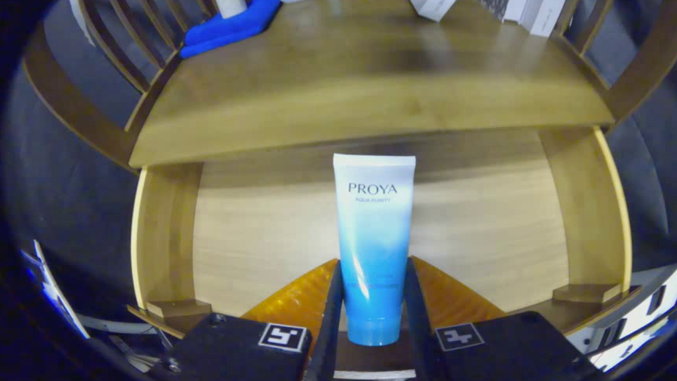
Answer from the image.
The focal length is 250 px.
Q: From the blue-and-white tube at pixel <373, 244>, how far is the countertop at pixel <371, 88>?
A. 14.5 cm
B. 3.5 cm
C. 9.0 cm
D. 5.7 cm
A: A
Q: Checking: how far is the blue-and-white tube at pixel <373, 244> from my camera right now?
A. 25.7 cm
B. 17.5 cm
C. 37.9 cm
D. 11.9 cm
A: D
Q: Work out how far the countertop at pixel <371, 88> is from the camera's viewpoint.
A. 8.8 cm
B. 4.1 cm
C. 18.9 cm
D. 1.9 cm
A: C
Q: Which is farther out, the point at <424, 83> or the point at <513, 184>?
A. the point at <424, 83>
B. the point at <513, 184>
A: B
Q: How far into the scene is the point at <438, 3>, counting from the camera?
A. 5.9 cm
B. 18.8 cm
C. 8.6 cm
D. 12.7 cm
A: B
